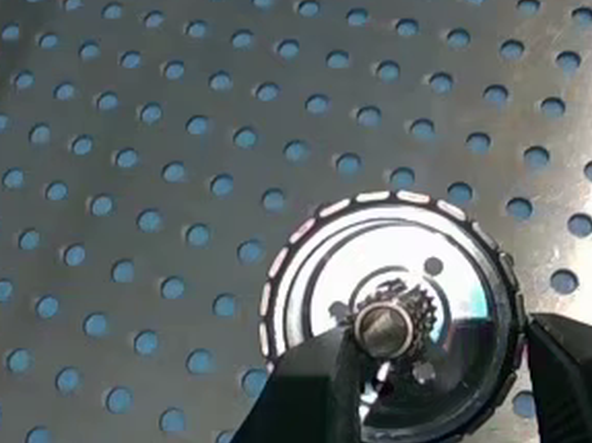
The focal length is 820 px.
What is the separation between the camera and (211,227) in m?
0.216

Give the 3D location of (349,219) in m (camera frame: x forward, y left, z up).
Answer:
(0.121, -0.008, 0.000)

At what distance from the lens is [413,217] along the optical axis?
0.388 feet

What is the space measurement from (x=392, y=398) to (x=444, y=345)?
1.0 cm

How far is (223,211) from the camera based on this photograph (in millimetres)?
217

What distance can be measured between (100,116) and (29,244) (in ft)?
0.135

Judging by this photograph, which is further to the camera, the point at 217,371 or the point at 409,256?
the point at 217,371

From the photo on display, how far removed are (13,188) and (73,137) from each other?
0.072 ft

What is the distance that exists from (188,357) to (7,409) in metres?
0.048

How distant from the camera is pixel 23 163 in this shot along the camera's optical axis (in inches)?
9.42

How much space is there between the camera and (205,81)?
0.768 ft

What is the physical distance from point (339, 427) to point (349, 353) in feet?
0.070

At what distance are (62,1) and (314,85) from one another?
9.0cm

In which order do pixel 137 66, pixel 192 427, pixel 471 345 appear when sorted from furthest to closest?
pixel 137 66, pixel 192 427, pixel 471 345

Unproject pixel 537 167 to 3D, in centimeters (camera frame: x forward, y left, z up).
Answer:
(20.0, -6.0, 1.3)

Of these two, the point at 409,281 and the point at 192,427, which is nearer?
the point at 409,281

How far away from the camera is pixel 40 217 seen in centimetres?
23.1

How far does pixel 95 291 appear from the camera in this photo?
8.55 inches

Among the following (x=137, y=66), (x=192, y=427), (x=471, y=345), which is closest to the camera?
(x=471, y=345)

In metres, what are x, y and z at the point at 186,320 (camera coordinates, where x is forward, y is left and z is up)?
(0.207, 0.027, -0.025)

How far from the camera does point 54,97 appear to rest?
0.246 meters

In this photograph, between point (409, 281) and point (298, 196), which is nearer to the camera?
point (409, 281)

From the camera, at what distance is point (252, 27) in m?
0.237
